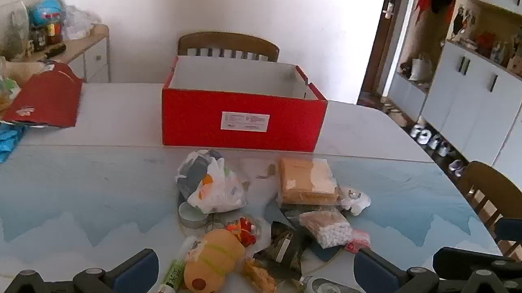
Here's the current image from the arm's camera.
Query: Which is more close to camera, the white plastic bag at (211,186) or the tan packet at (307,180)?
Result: The white plastic bag is in front.
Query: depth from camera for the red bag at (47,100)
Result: The depth is 524 mm.
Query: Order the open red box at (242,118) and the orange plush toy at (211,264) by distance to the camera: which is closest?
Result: That's the orange plush toy.
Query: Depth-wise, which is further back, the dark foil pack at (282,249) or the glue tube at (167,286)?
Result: The dark foil pack lies farther out.
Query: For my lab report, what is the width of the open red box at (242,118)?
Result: About 276 mm across.
